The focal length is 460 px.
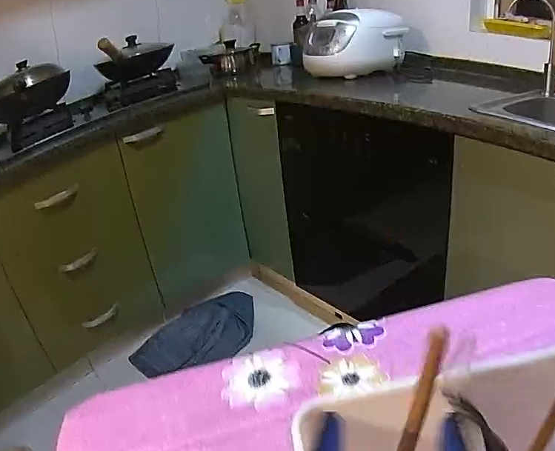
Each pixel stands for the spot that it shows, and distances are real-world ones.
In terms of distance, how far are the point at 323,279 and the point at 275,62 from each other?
0.956 meters

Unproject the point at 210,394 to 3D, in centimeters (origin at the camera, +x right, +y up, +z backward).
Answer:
(-6.7, -15.0, -39.6)

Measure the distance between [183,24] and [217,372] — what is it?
184.2cm

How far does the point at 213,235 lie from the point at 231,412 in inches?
52.96

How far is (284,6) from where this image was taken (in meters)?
1.815

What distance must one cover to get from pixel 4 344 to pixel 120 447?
1.186 meters

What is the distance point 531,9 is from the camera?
46.54 inches

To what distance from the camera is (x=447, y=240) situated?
992 millimetres

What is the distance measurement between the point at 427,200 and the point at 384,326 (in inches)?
24.69

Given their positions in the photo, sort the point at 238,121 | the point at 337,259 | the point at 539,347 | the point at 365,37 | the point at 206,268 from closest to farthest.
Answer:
the point at 539,347 → the point at 365,37 → the point at 337,259 → the point at 238,121 → the point at 206,268

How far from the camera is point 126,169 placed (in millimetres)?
1395

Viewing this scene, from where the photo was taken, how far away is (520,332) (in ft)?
1.300

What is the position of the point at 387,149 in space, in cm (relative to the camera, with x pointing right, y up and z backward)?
(25.1, 18.2, -104.6)

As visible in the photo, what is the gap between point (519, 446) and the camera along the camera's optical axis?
0.608ft

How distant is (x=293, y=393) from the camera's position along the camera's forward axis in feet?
1.250

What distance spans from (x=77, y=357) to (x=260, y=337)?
67.2 cm

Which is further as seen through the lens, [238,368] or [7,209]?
[7,209]

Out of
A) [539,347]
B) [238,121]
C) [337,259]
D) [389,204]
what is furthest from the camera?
[238,121]

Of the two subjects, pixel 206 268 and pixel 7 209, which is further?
pixel 206 268

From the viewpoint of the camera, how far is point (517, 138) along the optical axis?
759 mm

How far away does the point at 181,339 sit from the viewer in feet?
5.247

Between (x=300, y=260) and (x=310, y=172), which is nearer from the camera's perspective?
(x=310, y=172)

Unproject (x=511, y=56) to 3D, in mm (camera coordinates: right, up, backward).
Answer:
(682, 563, -1225)
